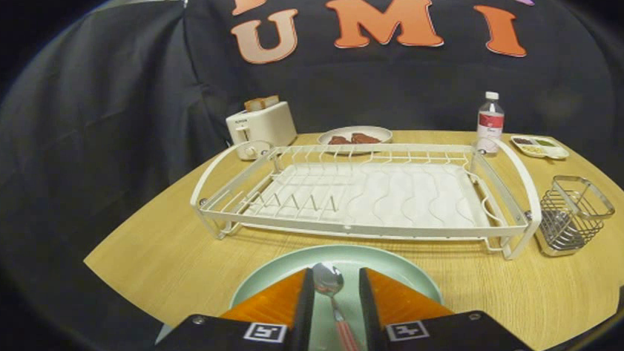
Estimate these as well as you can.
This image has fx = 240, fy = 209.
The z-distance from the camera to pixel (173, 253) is 34.6 cm.
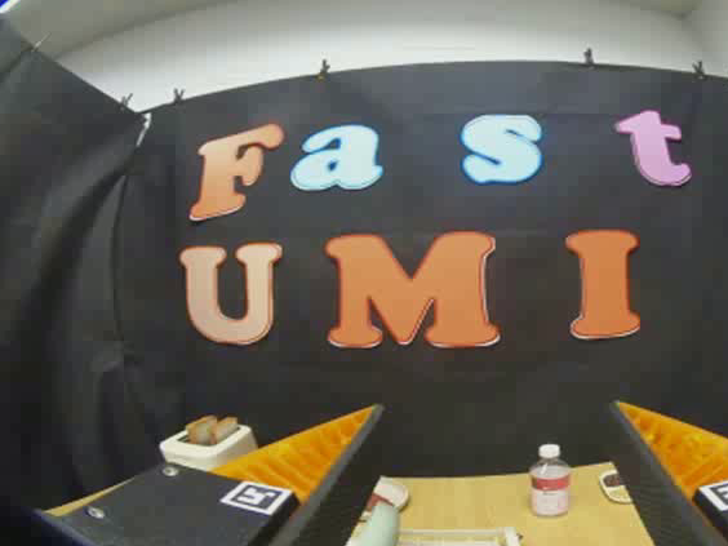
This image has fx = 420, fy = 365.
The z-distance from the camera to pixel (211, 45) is 128.9 cm.
